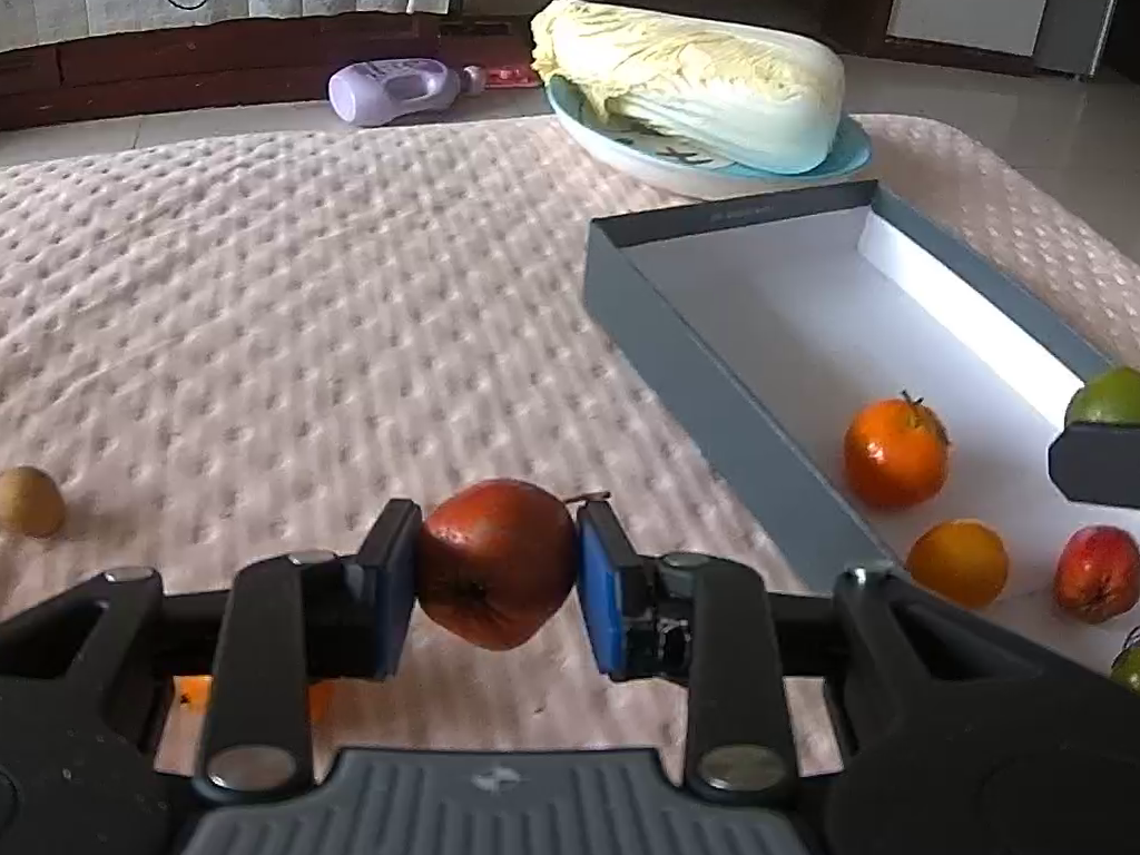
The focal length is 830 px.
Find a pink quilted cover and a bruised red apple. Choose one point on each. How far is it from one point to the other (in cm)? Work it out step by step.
Pink quilted cover: at (237, 338), depth ≈ 33.2 cm
Bruised red apple: at (498, 550), depth ≈ 13.5 cm
Difference across the image ≈ 11.3 cm
Depth difference = 33.2 - 13.5 = 19.7 cm
Total distance = sqrt(difference across the image^2 + depth difference^2) = sqrt(11.3^2 + 19.7^2) = 22.7 cm
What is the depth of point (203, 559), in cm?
24.0
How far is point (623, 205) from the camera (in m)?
0.444
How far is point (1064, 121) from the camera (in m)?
2.367
